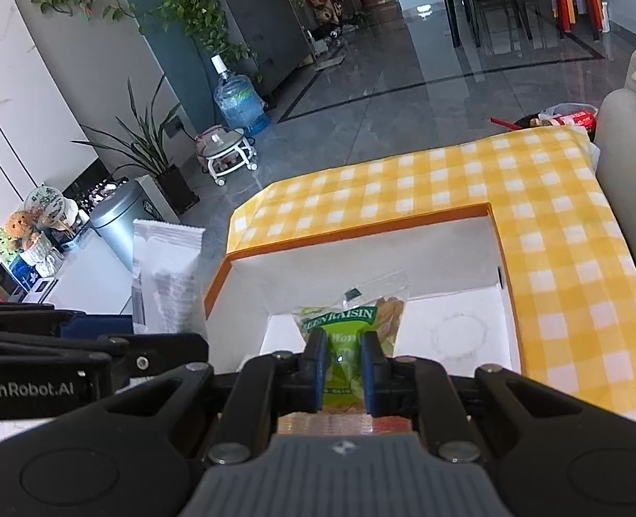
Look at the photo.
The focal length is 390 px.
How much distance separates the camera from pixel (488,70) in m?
1.91
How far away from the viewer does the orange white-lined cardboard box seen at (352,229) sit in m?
0.38
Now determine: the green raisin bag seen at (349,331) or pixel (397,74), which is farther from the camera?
pixel (397,74)
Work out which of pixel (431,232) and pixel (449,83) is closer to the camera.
pixel (431,232)
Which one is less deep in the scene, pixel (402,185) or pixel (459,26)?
pixel (402,185)
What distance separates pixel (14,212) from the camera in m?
1.26
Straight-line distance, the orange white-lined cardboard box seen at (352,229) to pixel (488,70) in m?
2.07
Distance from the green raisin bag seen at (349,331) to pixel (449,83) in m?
2.19
